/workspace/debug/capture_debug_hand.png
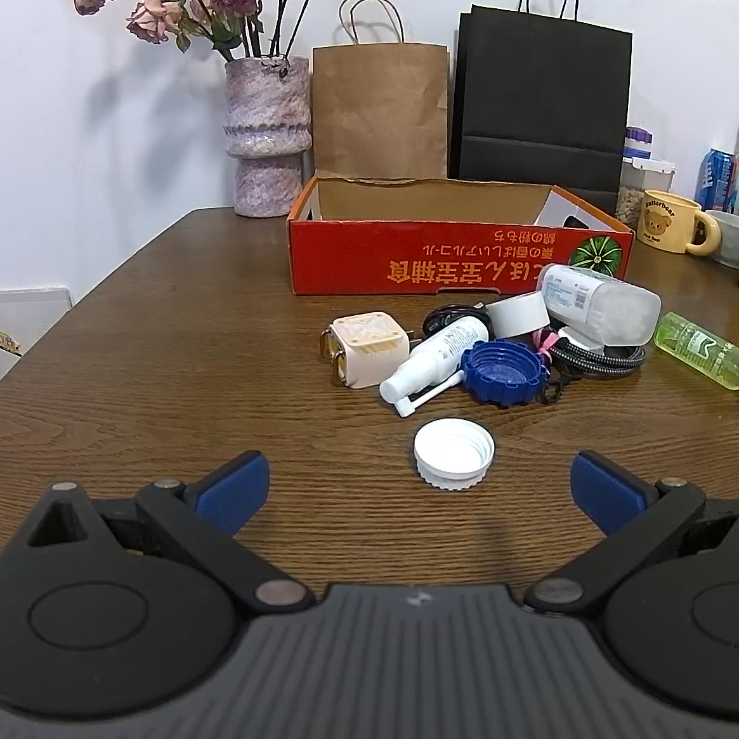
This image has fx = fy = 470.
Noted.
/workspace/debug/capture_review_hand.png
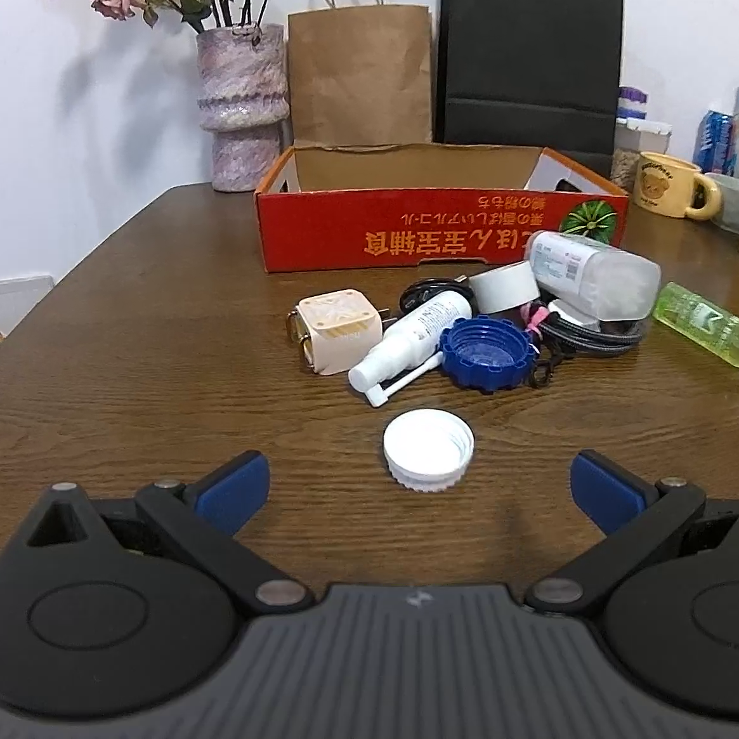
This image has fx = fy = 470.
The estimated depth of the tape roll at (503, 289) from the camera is 0.310 m.
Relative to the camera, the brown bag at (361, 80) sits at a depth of 0.593 m.
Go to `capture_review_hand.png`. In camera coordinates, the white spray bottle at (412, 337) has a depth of 0.266 m.
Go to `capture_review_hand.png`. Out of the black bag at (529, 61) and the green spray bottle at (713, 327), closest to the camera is the green spray bottle.
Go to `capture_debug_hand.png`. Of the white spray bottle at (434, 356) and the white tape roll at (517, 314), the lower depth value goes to the white spray bottle.
